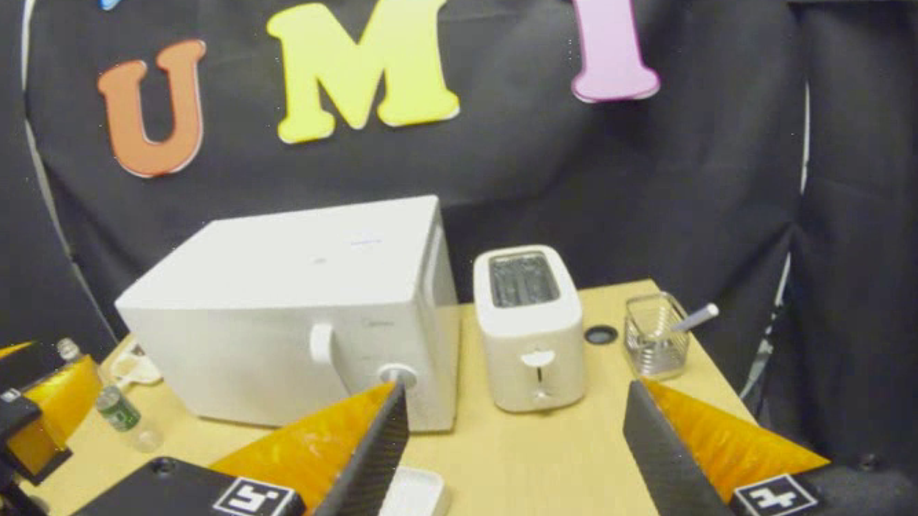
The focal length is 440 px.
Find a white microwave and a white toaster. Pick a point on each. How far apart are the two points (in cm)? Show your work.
White microwave: pixel (295, 308), depth ≈ 39.8 cm
White toaster: pixel (527, 297), depth ≈ 55.1 cm
Gap in the image plane ≈ 24.0 cm
Depth gap = 55.1 - 39.8 = 15.3 cm
Total distance = √(gap in the image plane² + depth gap²) = √(24.0² + 15.3²) = 28.5 cm
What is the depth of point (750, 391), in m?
1.174
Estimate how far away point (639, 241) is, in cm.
90.0
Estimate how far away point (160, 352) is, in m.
0.423
